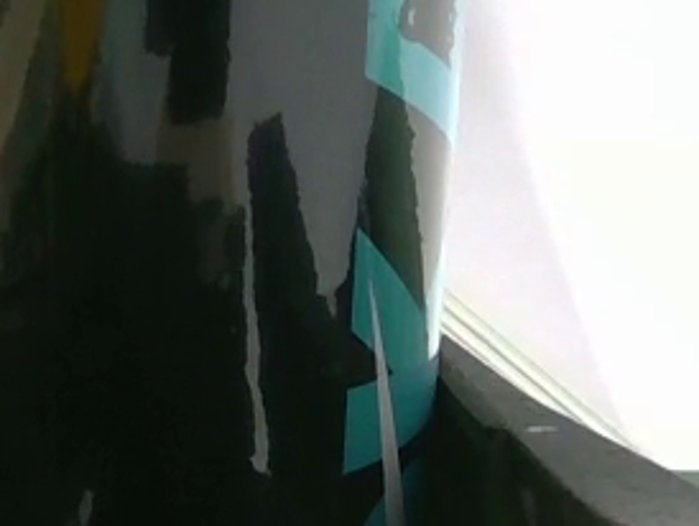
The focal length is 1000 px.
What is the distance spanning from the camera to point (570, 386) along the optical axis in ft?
3.670

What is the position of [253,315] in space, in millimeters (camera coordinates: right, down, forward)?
(-9, 5, 94)

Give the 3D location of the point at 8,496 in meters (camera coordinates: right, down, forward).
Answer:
(-0.033, 0.023, 0.096)

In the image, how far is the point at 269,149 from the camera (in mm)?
90

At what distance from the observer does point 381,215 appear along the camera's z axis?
3.89 inches

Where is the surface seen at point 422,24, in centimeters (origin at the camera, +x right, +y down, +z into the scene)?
(0.7, -2.3, 9.7)

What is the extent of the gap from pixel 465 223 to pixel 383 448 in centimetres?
85.8

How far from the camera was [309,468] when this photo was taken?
0.328 feet

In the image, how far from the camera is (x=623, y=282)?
3.068 ft

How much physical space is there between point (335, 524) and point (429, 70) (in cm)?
4.6

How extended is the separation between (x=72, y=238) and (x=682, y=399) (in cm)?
102.8

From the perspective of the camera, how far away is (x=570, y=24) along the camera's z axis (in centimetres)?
72.1

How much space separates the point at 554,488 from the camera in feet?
0.296

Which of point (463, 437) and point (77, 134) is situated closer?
point (77, 134)

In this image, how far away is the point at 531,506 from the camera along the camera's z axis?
0.091 meters

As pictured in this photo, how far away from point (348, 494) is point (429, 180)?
0.033 metres

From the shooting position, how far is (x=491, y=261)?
988 mm

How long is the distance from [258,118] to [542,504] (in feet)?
0.134
